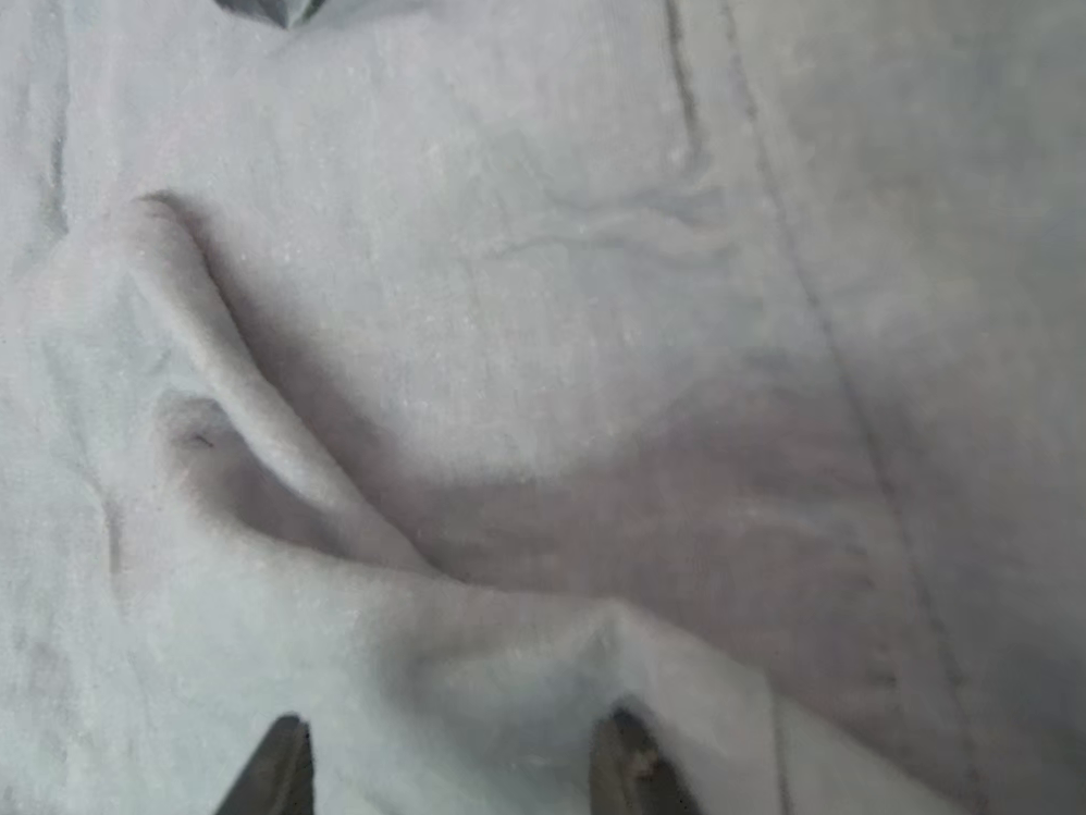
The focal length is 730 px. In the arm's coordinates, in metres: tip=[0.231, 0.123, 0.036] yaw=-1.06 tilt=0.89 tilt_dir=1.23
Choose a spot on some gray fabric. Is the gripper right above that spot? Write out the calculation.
Gray fabric: at (830, 204)
Going straight down, the gripper lands at: (496, 728)
Error right in the image ≈ 0.046 m
Error up in the image ≈ 0.065 m
Image right, in the arm's axes = (cos(yaw), sin(yaw)) = (cos(-1.06), sin(-1.06)) = (0.489, -0.872)
Image up, in the arm's axes = (-sin(yaw), cos(yaw)) = (0.872, 0.489)
Move = error right × image right + error up × image up = 0.046 × (0.489, -0.872) + 0.065 × (0.872, 0.489) = (0.079, -0.008) m
New position = tip + move = (0.231, 0.123) + (0.079, -0.008) = (0.310, 0.115) m
Length of the move = √(0.079² + (-0.008)²) = 0.079 m
Lined up (within 0.02 m)? 0.079 ≥ 0.02, so no
